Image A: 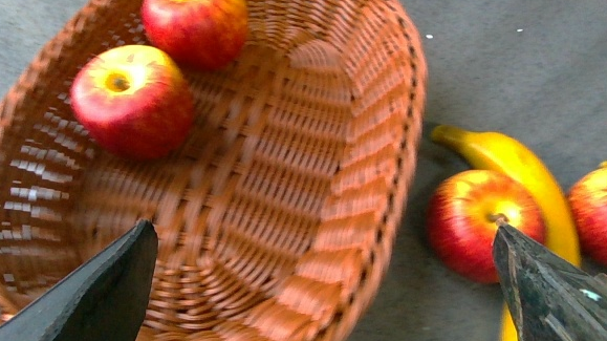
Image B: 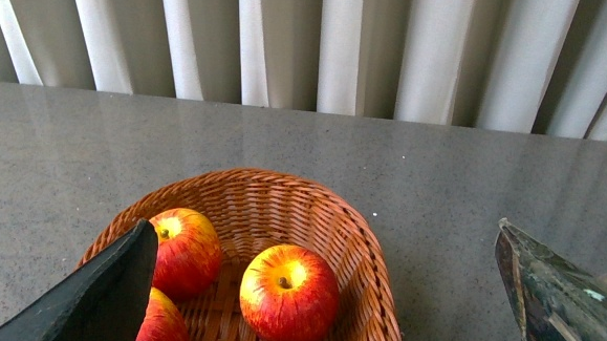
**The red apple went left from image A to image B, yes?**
No.

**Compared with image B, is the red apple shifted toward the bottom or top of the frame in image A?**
Top.

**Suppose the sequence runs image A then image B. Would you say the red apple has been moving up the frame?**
No.

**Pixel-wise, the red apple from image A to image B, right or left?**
Right.

